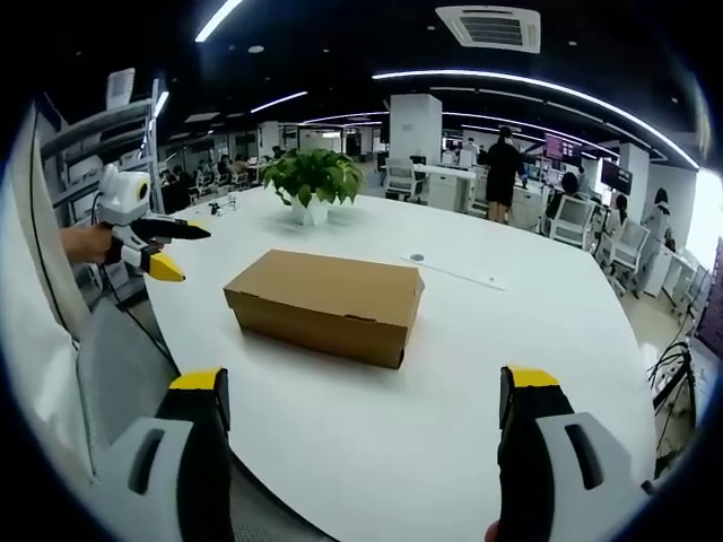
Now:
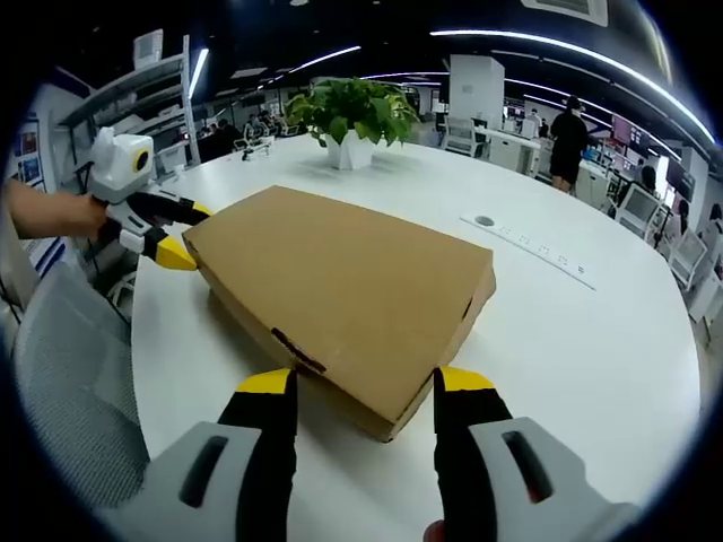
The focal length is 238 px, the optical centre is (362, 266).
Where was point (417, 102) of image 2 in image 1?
[358, 142]
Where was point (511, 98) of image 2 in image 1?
[449, 130]
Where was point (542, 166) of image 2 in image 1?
[479, 194]
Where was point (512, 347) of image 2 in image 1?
[438, 328]
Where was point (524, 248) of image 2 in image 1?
[447, 272]
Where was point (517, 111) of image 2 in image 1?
[455, 142]
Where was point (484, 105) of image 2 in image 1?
[422, 142]
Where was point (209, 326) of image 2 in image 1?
[248, 342]
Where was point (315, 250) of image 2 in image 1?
[325, 285]
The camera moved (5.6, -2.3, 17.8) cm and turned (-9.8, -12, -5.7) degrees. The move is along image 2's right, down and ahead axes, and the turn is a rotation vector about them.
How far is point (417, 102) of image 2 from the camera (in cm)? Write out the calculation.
In image 1: (358, 142)
Lens distortion: too large to triangulate
Depth by eye ≈ 480.6 cm
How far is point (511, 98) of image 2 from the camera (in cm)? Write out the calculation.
In image 1: (449, 130)
Lens distortion: too large to triangulate
Depth by eye ≈ 399.0 cm
